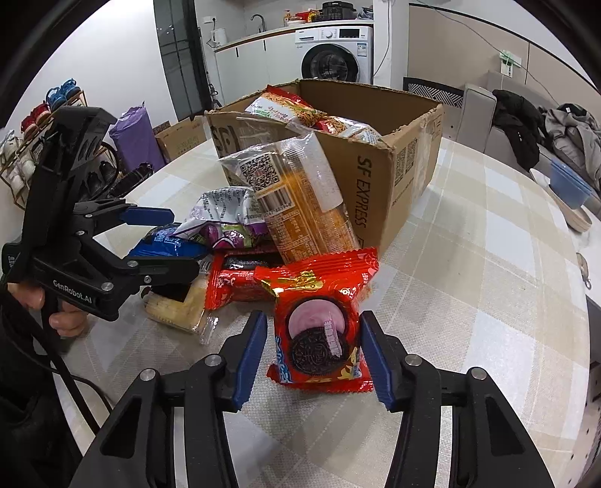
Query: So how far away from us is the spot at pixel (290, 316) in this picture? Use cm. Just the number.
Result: 10
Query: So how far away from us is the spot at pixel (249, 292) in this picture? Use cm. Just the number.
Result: 16
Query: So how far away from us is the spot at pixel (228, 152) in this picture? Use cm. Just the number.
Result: 21
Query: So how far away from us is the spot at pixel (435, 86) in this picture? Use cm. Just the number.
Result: 160
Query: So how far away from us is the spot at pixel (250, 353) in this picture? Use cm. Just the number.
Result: 9
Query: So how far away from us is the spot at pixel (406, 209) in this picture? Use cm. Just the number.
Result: 19
